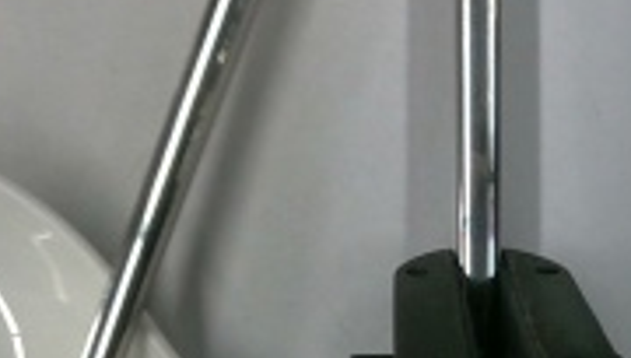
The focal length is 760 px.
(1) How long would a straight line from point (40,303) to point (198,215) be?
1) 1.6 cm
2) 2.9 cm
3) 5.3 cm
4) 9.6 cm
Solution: 2)
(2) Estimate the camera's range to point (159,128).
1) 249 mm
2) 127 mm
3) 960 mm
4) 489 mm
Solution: 2)
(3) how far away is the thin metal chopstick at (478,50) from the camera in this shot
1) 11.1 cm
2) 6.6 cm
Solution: 1)
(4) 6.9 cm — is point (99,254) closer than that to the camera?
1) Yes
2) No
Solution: 2)
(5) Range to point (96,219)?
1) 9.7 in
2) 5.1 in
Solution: 2)
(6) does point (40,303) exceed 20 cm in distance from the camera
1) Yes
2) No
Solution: 2)
